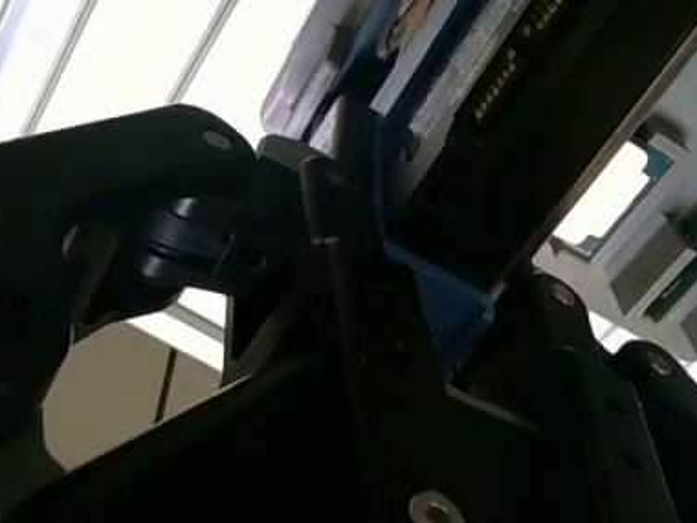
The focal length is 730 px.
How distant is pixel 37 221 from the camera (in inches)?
3.33

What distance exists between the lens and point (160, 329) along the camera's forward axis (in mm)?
311

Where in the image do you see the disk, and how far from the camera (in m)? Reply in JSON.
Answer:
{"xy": [565, 2], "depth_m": 0.102}

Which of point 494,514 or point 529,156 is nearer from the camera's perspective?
point 494,514

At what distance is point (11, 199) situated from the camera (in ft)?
0.281

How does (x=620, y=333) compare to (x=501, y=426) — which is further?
(x=620, y=333)

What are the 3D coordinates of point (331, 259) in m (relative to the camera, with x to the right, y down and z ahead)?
(-0.002, 0.000, 0.094)

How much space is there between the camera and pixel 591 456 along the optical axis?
81 mm

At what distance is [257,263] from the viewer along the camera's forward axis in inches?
4.52

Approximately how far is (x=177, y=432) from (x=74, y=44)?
21.5cm

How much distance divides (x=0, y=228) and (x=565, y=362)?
0.235ft

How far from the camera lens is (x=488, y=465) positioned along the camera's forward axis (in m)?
0.076

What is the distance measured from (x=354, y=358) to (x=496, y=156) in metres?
0.048

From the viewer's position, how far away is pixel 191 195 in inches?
4.15

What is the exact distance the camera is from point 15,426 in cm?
7.0

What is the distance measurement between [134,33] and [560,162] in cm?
18.5

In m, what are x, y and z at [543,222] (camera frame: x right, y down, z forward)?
(0.031, -0.006, 0.114)

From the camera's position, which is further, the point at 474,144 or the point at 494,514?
the point at 474,144
